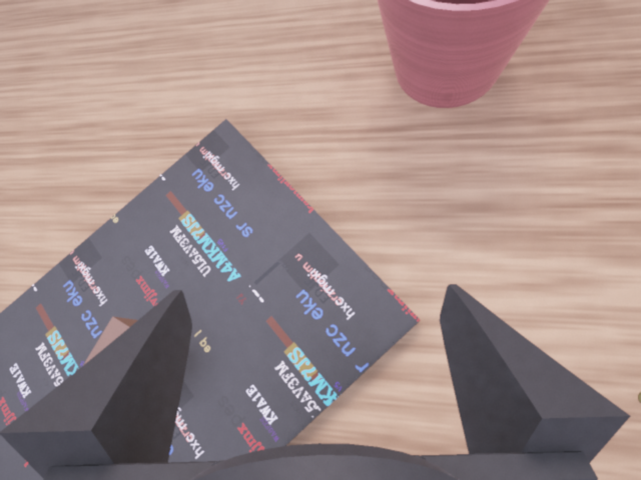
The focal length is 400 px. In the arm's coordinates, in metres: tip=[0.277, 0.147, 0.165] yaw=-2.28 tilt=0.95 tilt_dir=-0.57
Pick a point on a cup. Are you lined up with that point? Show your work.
Cup: at (454, 45)
Where the gripper would land if lowered straight down: (343, 322)
Offset right in the picture ≈ 0.058 m
Offset up in the picture ≈ 0.112 m
Picture right, in the arm's axes = (cos(yaw), sin(yaw)) = (cos(-2.28), sin(-2.28)) = (-0.651, -0.759)
Picture up, in the arm's axes = (-sin(yaw), cos(yaw)) = (0.759, -0.651)
Move = offset right · picture right + offset up · picture up = 0.058 · (-0.651, -0.759) + 0.112 · (0.759, -0.651) = (0.047, -0.117) m
New position = tip + move = (0.277, 0.147) + (0.047, -0.117) = (0.324, 0.030) m
Length of the move = √(0.047² + (-0.117)²) = 0.126 m
Lined up (within 0.02 m)? 0.126 ≥ 0.02, so no
